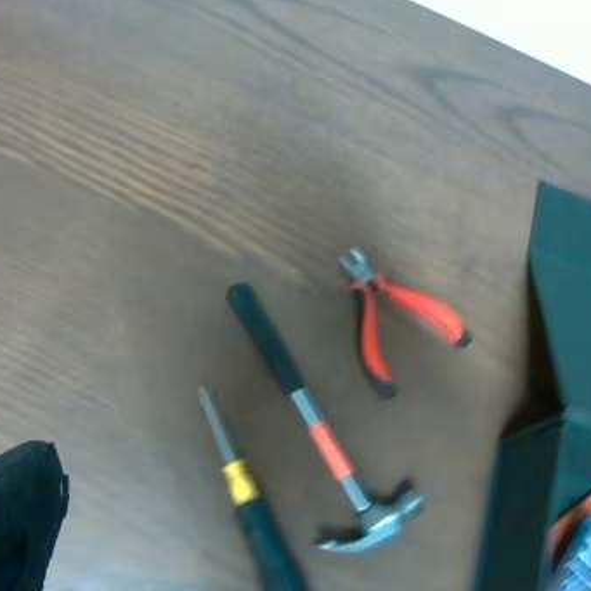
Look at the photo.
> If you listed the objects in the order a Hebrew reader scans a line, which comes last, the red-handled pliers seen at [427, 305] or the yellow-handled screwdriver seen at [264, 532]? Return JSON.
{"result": "the yellow-handled screwdriver"}
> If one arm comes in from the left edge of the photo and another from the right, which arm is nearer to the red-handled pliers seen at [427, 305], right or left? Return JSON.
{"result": "right"}
